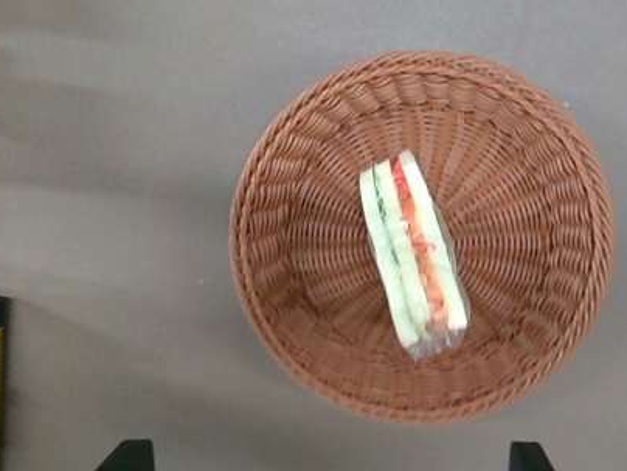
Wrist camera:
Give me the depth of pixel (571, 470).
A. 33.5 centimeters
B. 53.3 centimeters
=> B. 53.3 centimeters
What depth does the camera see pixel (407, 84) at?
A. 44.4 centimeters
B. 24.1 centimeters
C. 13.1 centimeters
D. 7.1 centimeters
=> A. 44.4 centimeters
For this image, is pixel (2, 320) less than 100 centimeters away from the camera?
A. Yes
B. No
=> A. Yes
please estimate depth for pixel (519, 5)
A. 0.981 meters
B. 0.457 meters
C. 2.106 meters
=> B. 0.457 meters
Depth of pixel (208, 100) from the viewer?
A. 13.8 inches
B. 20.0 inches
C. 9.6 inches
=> B. 20.0 inches
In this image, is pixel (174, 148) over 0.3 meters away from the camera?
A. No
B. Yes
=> B. Yes
